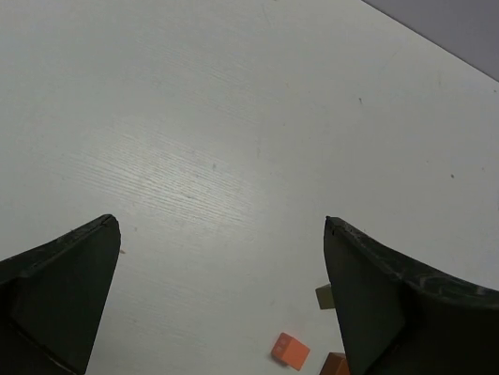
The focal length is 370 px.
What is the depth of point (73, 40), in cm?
44.2
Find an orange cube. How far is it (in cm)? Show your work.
Pixel: (289, 349)
Edges: (276, 343), (305, 359)
Span in pixels = √((305 - 276)² + (359 - 343)²) = 33 px
Actual span ≈ 3.8 cm
Depth = focal length · actual span / span in pixels = 370 · 3.8 / 33 = 42.6 cm
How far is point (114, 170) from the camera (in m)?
0.44
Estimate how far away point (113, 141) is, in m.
0.44
